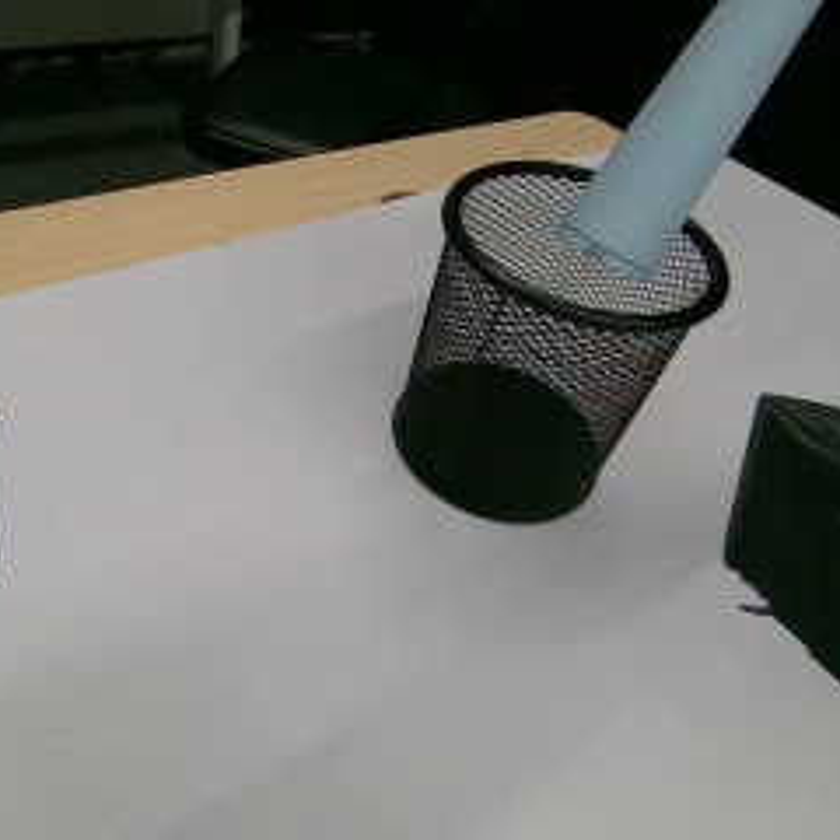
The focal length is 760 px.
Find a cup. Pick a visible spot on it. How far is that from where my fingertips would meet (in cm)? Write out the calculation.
Where the fingertips would meet: pixel (379, 433), depth ≈ 11.2 cm
Cup: pixel (551, 334), depth ≈ 21.9 cm
Forward = object depth - fingertip depth = 21.9 - 11.2 = 10.7 cm
Right of the fingertips ≈ 5.9 cm
Down from the fingertips ≈ -2.7 cm
Distance = sqrt(forward^2 + right^2 + down^2) = sqrt(10.7^2 + 5.9^2 + (-2.7)^2) = 12.5 cm
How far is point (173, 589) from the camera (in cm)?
24.2
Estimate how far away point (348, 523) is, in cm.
27.0
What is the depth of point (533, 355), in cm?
22.6
